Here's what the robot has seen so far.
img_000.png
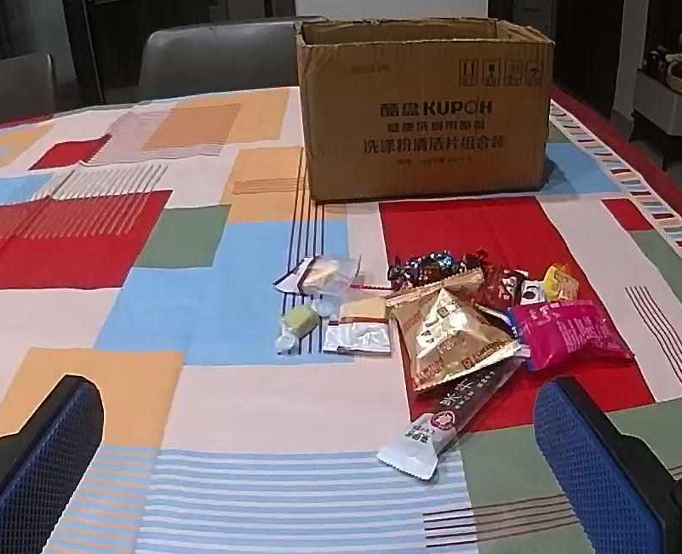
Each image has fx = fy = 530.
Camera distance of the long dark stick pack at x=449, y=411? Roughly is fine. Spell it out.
Twenty-seven centimetres
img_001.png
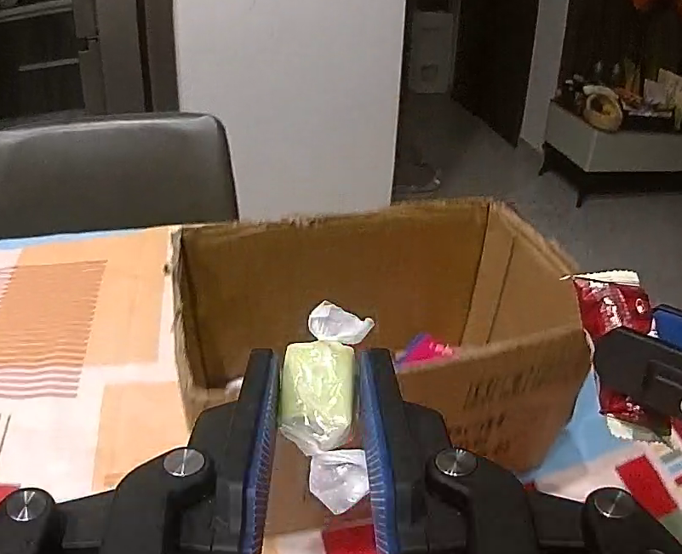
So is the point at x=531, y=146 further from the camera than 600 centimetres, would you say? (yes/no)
No
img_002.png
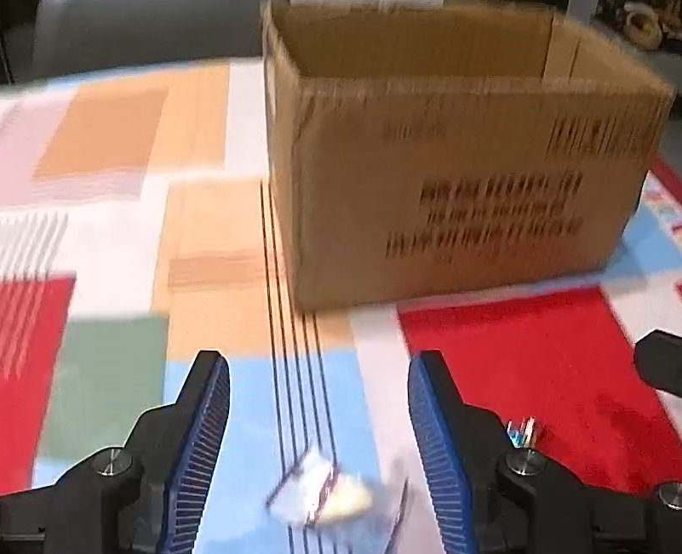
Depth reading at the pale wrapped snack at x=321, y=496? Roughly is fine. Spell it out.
Twenty-three centimetres
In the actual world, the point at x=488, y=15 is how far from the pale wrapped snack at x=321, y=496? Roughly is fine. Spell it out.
Thirty-four centimetres
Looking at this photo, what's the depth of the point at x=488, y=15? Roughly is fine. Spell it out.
Thirty-four centimetres
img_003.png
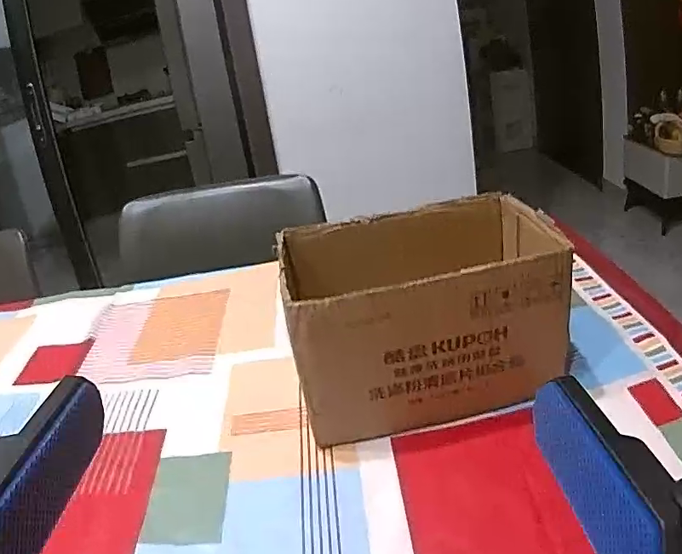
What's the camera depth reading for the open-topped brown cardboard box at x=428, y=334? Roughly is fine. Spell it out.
Forty centimetres
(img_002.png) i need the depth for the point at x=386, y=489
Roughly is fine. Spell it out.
Twenty-five centimetres
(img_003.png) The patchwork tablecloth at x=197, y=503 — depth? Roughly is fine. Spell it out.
Forty centimetres
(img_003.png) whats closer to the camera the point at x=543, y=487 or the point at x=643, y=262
The point at x=543, y=487
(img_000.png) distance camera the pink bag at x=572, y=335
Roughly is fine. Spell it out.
Thirty centimetres
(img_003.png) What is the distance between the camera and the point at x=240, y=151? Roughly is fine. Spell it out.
One hundred fifty-seven centimetres
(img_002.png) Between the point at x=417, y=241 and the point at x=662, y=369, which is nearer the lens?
The point at x=662, y=369
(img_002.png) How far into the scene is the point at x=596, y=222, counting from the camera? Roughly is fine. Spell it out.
Thirty-one centimetres
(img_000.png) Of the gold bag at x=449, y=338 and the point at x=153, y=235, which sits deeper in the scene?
The point at x=153, y=235
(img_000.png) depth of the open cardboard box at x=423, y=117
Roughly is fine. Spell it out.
Forty-five centimetres
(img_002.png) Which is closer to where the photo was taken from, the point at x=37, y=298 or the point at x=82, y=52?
The point at x=37, y=298
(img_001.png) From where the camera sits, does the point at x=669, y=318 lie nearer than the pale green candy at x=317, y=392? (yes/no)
No
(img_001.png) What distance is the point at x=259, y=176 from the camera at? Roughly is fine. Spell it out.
One hundred forty-three centimetres
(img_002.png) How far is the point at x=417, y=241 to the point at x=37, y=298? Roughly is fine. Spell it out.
Twenty-six centimetres
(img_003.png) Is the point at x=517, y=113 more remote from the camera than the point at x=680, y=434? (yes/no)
Yes
